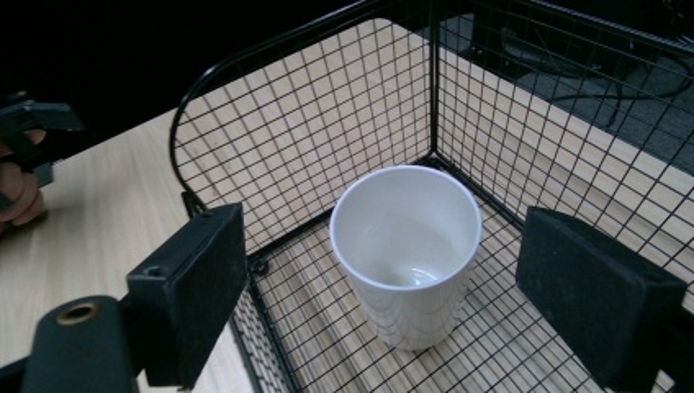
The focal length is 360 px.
Given 20 cm, is the spot at (500, 248) nearer the camera than that?
Answer: no
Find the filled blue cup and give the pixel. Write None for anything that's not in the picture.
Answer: None
For this image, determine the depth of the spot at (33, 143).
Answer: About 34.2 cm from the camera.
